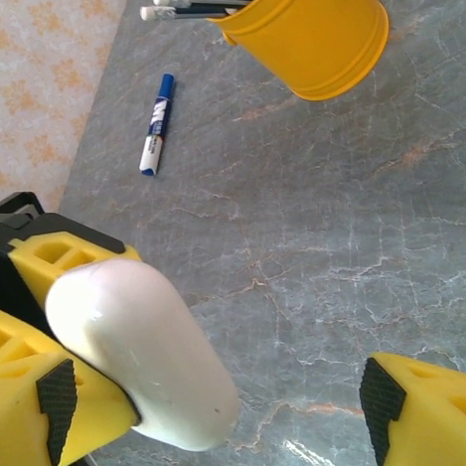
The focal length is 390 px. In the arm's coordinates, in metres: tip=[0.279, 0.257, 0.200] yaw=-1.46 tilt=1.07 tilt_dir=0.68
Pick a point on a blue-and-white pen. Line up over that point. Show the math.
Blue-and-white pen: at (149, 162)
Where the gripper would land: (446, 375)
Offset right in the picture ≈ -0.262 m
Offset up in the picture ≈ 0.233 m
Picture right, in the arm's axes = (cos(yaw), sin(yaw)) = (cos(-1.46), sin(-1.46)) = (0.111, -0.994)
Picture up, in the arm's axes = (-sin(yaw), cos(yaw)) = (0.994, 0.111)
Move = offset right × picture right + offset up × picture up = -0.262 × (0.111, -0.994) + 0.233 × (0.994, 0.111) = (0.203, 0.286) m
Goal = tip + move = (0.279, 0.257) + (0.203, 0.286) = (0.482, 0.543) m
Length of the move = √(0.203² + 0.286²) = 0.351 m
Lined up already (within 0.02 m)? 0.351 ≥ 0.02, so no
